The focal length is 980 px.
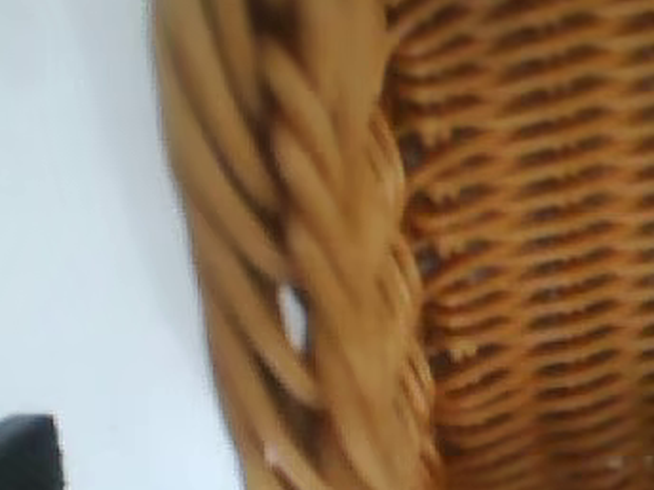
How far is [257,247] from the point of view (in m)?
0.089

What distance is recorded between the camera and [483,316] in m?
0.182

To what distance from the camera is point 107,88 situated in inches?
6.91

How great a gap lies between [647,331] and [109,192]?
0.108m

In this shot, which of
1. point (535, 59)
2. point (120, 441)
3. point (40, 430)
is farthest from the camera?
point (120, 441)

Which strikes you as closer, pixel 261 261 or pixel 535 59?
pixel 261 261

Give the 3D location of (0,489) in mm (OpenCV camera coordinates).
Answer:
(-35, 26, 108)

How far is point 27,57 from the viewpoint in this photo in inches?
6.75

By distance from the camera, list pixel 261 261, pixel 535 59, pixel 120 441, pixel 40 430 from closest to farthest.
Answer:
pixel 261 261
pixel 40 430
pixel 535 59
pixel 120 441

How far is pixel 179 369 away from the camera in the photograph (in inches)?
7.71

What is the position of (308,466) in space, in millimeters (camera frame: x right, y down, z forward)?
(-2, 21, 94)

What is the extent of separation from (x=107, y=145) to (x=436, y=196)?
59 millimetres

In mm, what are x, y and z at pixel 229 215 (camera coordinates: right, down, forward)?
(-9, -3, 88)

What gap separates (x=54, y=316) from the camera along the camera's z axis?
0.615 ft

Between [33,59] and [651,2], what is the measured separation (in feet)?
0.348

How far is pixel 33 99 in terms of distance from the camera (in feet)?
0.570

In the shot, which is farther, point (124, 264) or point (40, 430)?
point (124, 264)

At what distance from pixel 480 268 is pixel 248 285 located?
97mm

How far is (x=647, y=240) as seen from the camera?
0.605ft

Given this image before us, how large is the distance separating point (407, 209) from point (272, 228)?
0.285 ft

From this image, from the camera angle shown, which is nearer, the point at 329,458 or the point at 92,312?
the point at 329,458

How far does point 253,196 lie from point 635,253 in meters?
0.119

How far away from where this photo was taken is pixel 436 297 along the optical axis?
0.586 ft
